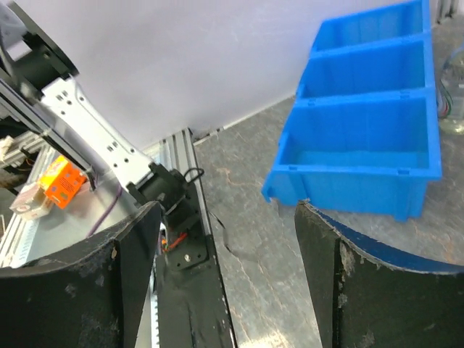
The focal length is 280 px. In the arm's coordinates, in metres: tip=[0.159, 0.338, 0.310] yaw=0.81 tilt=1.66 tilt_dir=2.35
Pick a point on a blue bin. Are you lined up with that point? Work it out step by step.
Blue bin: at (359, 141)
Spot straight below the gripper: (314, 347)
Error right in the image: about 0.147 m
Error up in the image: about 0.288 m
Image right, in the arm's axes = (cos(yaw), sin(yaw)) = (cos(0.81), sin(0.81)) = (0.689, 0.724)
Image up, in the arm's axes = (-sin(yaw), cos(yaw)) = (-0.724, 0.689)
Move = error right * image right + error up * image up = 0.147 * (0.689, 0.724) + 0.288 * (-0.724, 0.689) = (-0.107, 0.305) m
Target = tip + move = (0.159, 0.338) + (-0.107, 0.305) = (0.052, 0.643) m
Length of the move = sqrt((-0.107)^2 + 0.305^2) = 0.323 m
Lined up (within 0.02 m)? 0.323 >= 0.02, so no
